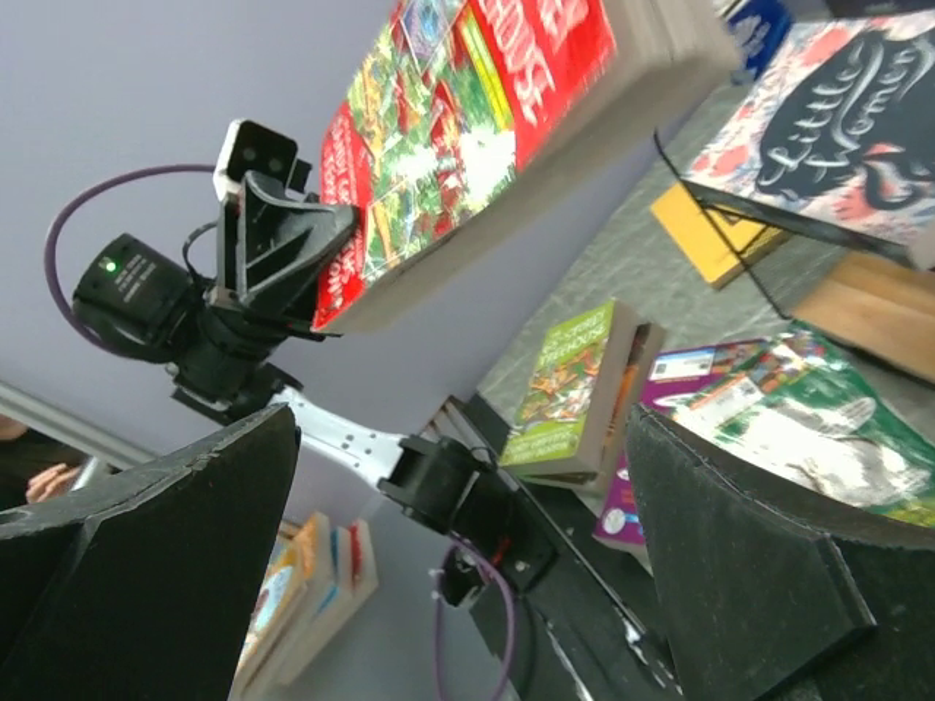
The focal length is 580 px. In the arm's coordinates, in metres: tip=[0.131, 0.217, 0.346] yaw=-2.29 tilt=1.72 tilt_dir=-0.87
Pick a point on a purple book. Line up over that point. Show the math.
Purple book: at (680, 373)
Spot straight below the gripper: below the image
Error right in the image ≈ -0.047 m
Error up in the image ≈ 0.314 m
Image right, in the arm's axes = (cos(yaw), sin(yaw)) = (cos(-2.29), sin(-2.29)) = (-0.659, -0.752)
Image up, in the arm's axes = (-sin(yaw), cos(yaw)) = (0.752, -0.659)
Move = error right × image right + error up × image up = -0.047 × (-0.659, -0.752) + 0.314 × (0.752, -0.659) = (0.267, -0.172) m
Target = tip + move = (0.131, 0.217) + (0.267, -0.172) = (0.398, 0.045) m
Distance to move = √(0.267² + (-0.172)²) = 0.318 m
Lined up before the move (within 0.02 m)? 0.318 ≥ 0.02, so no
